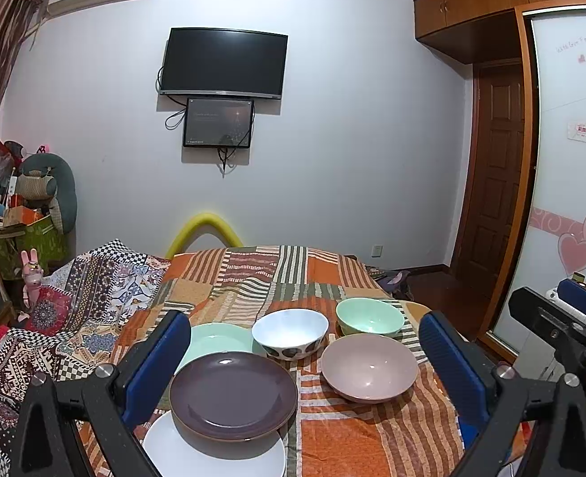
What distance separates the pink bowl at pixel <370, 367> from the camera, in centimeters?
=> 42.7
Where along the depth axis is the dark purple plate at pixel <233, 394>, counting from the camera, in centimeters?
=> 37.1
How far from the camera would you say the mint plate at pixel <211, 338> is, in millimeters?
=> 516
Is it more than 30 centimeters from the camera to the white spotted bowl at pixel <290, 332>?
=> yes
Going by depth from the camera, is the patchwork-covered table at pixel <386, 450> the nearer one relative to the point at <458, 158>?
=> yes
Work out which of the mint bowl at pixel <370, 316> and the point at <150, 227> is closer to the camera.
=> mint bowl at pixel <370, 316>
